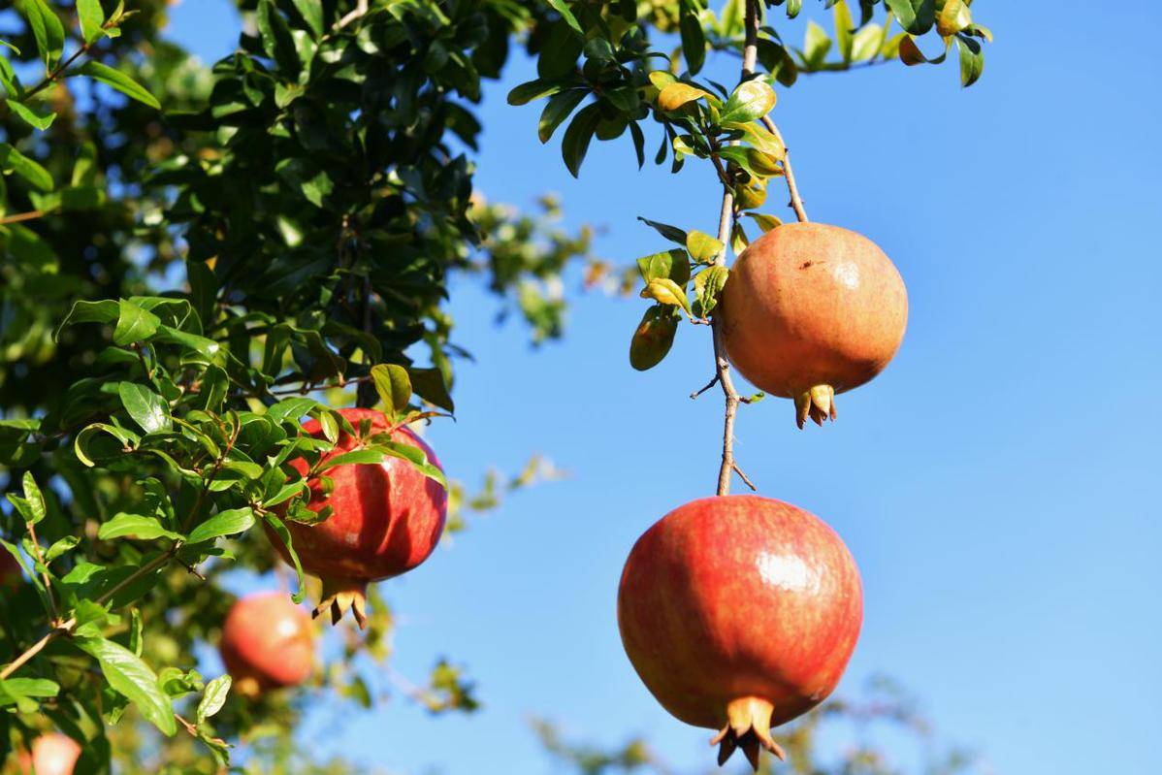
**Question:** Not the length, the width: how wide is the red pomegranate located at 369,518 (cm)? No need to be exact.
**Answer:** 8

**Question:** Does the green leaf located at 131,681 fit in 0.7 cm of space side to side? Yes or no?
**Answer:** no

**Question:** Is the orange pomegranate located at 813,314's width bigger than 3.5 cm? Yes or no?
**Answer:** yes

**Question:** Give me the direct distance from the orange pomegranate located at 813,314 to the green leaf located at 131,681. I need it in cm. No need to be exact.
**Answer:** 33

